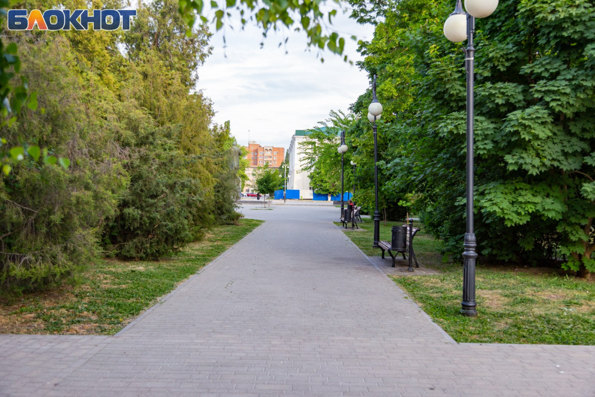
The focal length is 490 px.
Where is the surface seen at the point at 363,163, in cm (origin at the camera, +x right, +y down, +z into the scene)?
(346, -184, 2544)

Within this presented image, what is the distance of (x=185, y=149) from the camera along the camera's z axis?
1513 cm

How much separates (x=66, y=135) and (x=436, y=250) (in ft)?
38.7

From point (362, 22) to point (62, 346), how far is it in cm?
2116

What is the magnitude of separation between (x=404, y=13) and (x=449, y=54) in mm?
8821

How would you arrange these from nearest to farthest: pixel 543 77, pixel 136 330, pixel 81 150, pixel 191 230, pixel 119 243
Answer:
pixel 136 330, pixel 81 150, pixel 543 77, pixel 119 243, pixel 191 230

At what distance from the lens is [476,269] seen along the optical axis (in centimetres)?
1123

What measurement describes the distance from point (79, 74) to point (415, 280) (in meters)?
8.10

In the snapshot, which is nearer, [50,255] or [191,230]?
[50,255]

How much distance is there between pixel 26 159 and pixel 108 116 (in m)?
4.24

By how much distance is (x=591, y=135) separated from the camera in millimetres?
9328

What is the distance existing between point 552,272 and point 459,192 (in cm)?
267

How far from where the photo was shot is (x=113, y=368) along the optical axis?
4.70 metres

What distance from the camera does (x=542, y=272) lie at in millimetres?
10797

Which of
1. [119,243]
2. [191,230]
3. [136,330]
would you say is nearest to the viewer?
[136,330]

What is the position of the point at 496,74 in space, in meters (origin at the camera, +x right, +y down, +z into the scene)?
(4.38, -2.74, 10.70)

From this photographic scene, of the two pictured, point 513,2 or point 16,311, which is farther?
point 513,2

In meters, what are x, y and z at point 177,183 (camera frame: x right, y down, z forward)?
(-2.96, -0.37, 12.05)

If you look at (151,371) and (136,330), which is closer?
(151,371)

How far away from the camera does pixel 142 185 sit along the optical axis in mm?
11203

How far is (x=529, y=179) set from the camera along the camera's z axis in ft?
33.8

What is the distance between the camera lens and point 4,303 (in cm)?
704

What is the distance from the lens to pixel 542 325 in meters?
6.48
